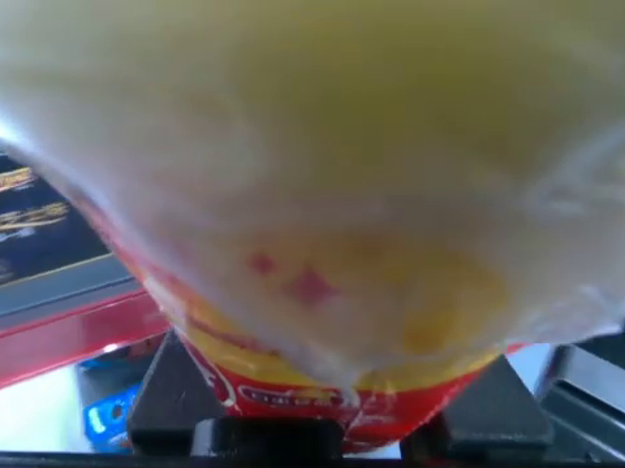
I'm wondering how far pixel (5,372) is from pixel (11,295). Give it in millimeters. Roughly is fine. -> 49
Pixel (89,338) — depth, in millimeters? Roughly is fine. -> 275
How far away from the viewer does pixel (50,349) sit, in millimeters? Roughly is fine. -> 264
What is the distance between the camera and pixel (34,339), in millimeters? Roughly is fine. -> 257
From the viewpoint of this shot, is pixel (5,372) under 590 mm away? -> yes
